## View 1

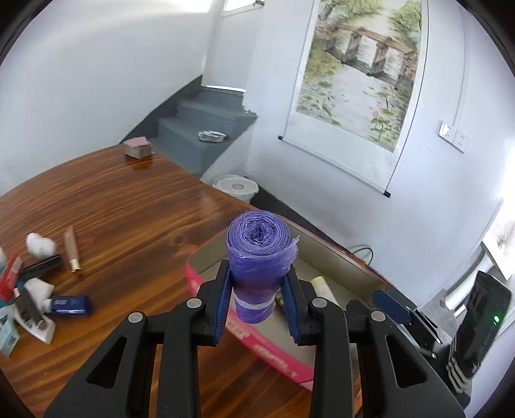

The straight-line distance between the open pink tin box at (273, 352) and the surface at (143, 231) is 29 cm.
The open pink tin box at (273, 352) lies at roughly 16 cm from the camera.
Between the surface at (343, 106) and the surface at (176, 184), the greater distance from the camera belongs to the surface at (343, 106).
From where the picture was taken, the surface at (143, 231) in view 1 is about 32 cm away.
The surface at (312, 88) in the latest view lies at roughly 97 cm from the camera.
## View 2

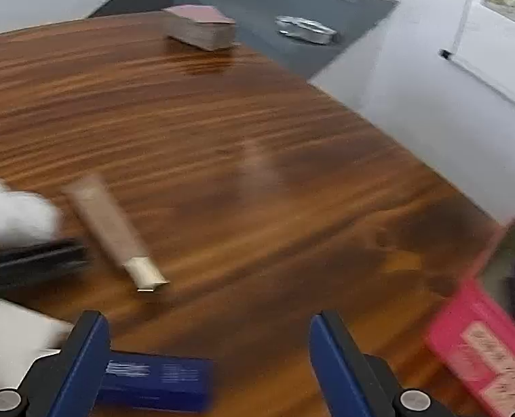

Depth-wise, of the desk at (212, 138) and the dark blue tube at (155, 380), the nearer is the dark blue tube.
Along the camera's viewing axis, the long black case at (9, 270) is 21 cm out.
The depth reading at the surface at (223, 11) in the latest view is 151 cm.
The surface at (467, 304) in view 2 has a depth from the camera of 23 cm.
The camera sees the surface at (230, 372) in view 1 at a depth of 17 cm.
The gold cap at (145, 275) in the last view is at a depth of 24 cm.
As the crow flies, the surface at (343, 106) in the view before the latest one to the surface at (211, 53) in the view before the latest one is 156 cm.
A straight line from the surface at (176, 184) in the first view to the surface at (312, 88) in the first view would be 101 cm long.
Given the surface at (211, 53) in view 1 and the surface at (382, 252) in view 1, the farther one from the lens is the surface at (211, 53) in view 1.
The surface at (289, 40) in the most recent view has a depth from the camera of 127 cm.
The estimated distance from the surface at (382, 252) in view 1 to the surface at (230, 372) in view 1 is 115 cm.
